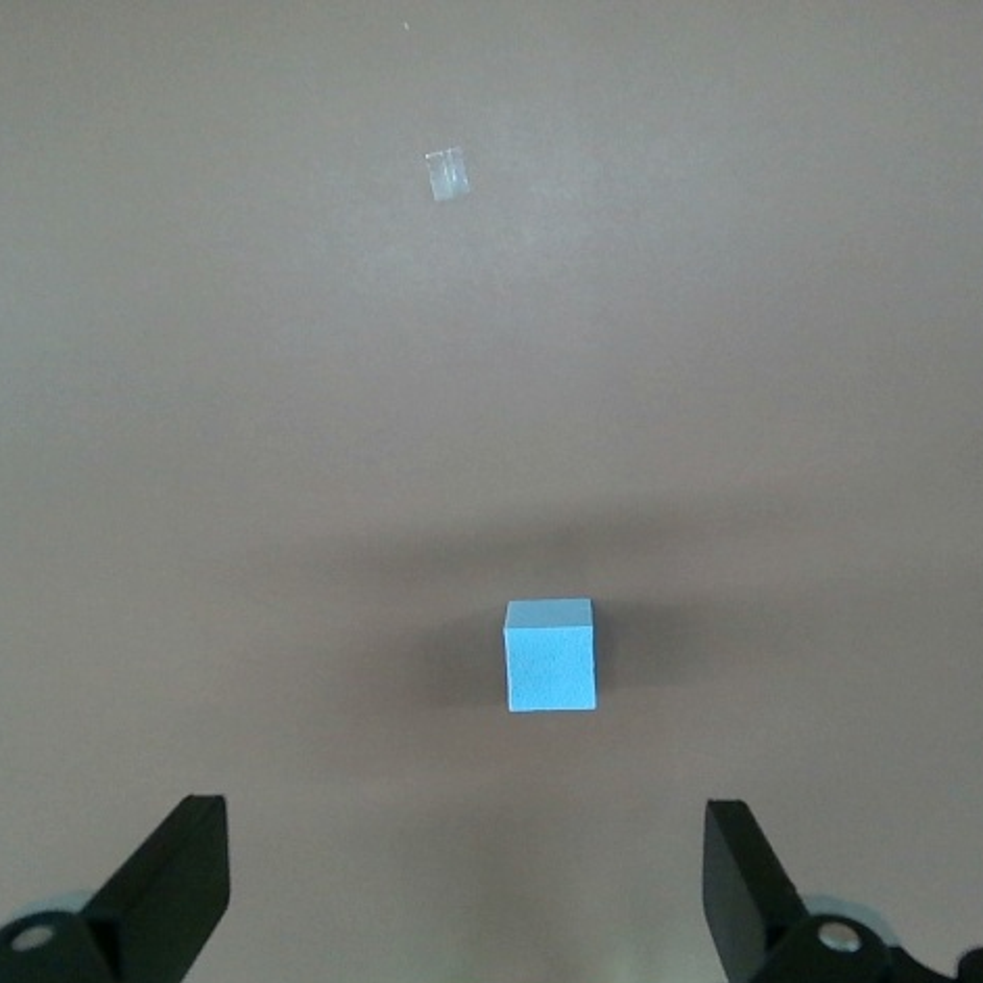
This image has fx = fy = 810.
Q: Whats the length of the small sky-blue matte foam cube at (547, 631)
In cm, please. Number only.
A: 7.8
